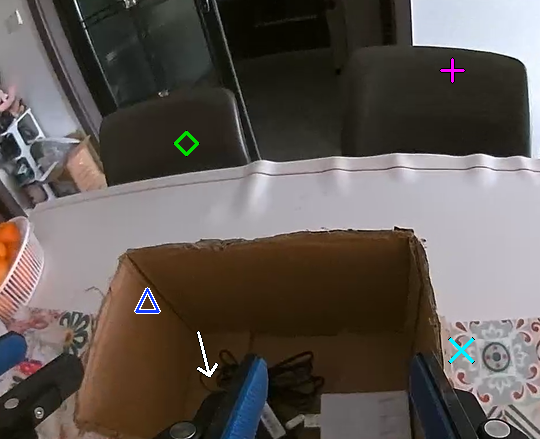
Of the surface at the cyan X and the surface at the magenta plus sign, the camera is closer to the surface at the cyan X.
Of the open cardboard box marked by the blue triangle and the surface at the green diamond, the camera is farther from the surface at the green diamond.
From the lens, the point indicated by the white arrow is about 34.1 cm away.
